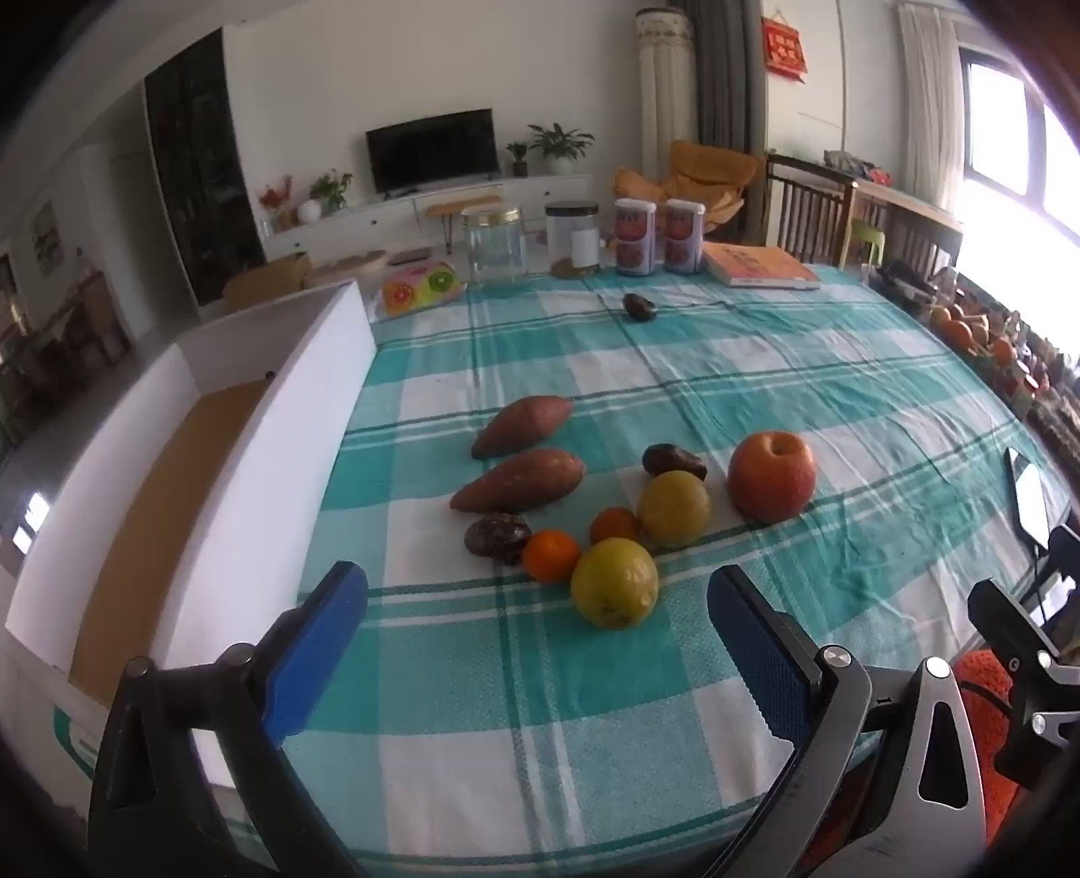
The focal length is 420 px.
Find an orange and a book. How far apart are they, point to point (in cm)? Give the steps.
Orange: at (549, 559), depth ≈ 24.2 cm
Book: at (736, 266), depth ≈ 58.8 cm
Difference across the image ≈ 49.1 cm
Depth difference = 58.8 − 24.2 = 34.6 cm
Straight-line distance = √(difference across the image² + depth difference²) = √(49.1² + 34.6²) = 60.1 cm
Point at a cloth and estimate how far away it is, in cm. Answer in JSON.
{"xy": [481, 733], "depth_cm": 18.7}
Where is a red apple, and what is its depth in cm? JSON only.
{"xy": [770, 471], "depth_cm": 24.3}
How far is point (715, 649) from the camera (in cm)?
20.7
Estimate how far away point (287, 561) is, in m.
0.24
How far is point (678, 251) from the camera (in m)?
0.60
